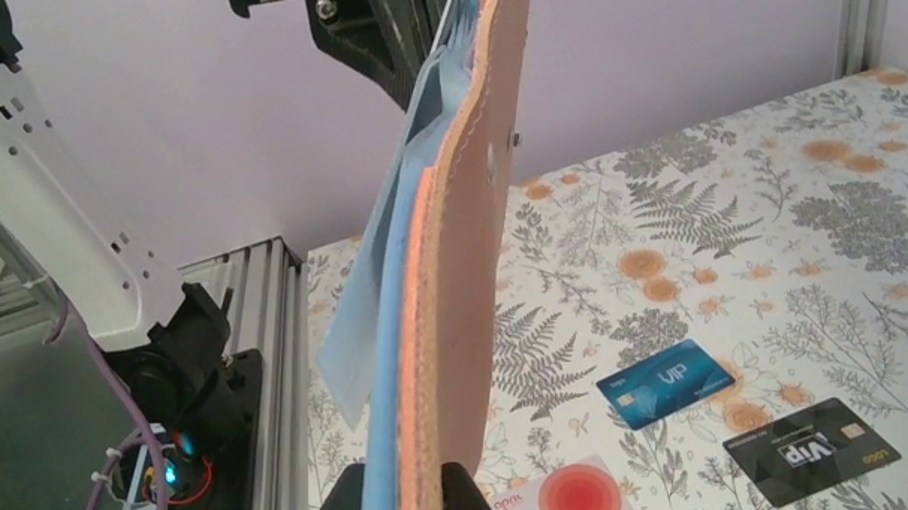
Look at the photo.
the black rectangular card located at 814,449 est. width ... 5.1 cm.
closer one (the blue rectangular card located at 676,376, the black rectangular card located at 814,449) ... The black rectangular card.
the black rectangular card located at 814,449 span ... 8.3 cm.
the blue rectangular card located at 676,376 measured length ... 8.3 cm.
